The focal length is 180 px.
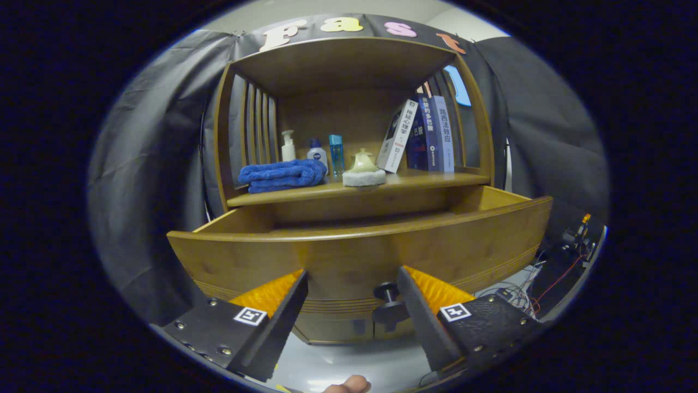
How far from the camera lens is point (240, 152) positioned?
610mm

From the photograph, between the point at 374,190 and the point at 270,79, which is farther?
the point at 270,79

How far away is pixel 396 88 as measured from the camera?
1.718 ft

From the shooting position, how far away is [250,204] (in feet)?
0.944

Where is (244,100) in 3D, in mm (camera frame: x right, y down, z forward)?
(-272, -298, 312)

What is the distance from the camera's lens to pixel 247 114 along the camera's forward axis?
0.360 m

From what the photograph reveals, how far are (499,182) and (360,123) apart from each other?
0.901 m

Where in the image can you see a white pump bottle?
(288, 146)

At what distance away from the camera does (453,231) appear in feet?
0.445

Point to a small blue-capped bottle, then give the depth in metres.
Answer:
[316, 152], 0.529 metres

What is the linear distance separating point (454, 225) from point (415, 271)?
0.056 m

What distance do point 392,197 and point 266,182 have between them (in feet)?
0.961

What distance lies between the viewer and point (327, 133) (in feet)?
1.904

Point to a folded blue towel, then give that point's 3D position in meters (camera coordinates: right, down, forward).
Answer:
(281, 174), at (-0.136, -0.063, 0.318)

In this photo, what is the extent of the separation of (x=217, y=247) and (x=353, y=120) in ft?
1.972

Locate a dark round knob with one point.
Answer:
[387, 298]

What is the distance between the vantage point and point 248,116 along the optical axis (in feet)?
1.195

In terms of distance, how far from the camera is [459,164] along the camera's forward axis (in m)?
0.393

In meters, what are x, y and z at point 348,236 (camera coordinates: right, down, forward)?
(-0.003, 0.028, 0.135)

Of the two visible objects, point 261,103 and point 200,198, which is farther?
point 200,198

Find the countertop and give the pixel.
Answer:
[414,180]

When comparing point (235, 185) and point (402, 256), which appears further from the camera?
point (235, 185)
